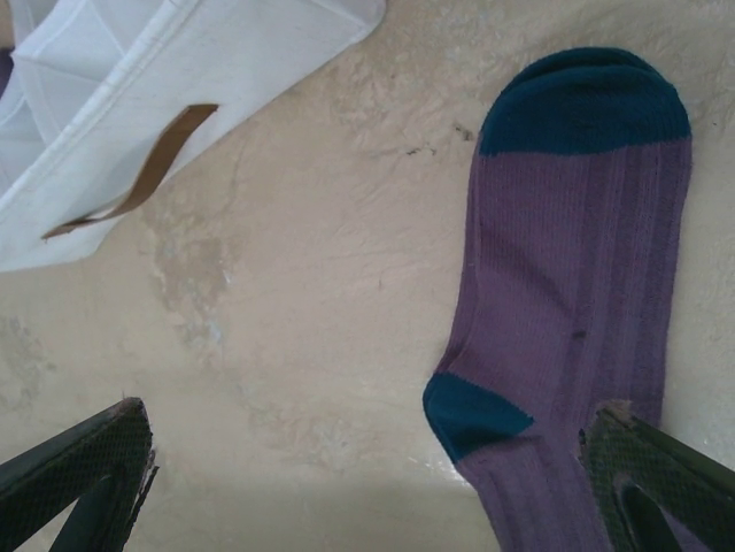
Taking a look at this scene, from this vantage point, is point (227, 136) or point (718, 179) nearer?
point (718, 179)

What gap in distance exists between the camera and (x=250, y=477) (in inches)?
12.74

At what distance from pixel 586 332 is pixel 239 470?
262 mm

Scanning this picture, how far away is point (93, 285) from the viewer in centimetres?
39.6

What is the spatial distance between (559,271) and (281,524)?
10.17 inches

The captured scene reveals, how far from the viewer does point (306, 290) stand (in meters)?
0.27

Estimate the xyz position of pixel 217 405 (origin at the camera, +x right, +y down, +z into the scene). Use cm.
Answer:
(-10.8, 9.7, 33.1)

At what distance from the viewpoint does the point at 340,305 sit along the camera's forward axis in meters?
0.26

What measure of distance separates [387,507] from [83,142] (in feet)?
0.82

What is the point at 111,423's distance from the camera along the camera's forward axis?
0.261 feet

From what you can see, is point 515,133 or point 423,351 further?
point 423,351

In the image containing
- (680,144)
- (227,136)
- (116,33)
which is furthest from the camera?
(227,136)

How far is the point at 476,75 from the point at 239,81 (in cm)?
11.1

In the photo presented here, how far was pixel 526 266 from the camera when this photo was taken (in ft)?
0.62

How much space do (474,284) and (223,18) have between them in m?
0.15

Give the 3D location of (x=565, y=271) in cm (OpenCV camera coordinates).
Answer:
(8.2, -0.1, 18.4)

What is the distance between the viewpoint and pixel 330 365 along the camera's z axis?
0.27 meters

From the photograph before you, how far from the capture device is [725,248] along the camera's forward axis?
6.57 inches

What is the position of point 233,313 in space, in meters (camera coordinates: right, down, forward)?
(-0.089, 0.027, 0.308)

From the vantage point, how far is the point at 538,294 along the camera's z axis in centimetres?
19.0

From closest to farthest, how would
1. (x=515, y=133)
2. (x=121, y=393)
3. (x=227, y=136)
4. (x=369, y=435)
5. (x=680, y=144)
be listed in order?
(x=680, y=144) → (x=515, y=133) → (x=369, y=435) → (x=227, y=136) → (x=121, y=393)

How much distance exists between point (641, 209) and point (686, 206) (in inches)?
0.79

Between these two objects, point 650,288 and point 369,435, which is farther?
point 369,435
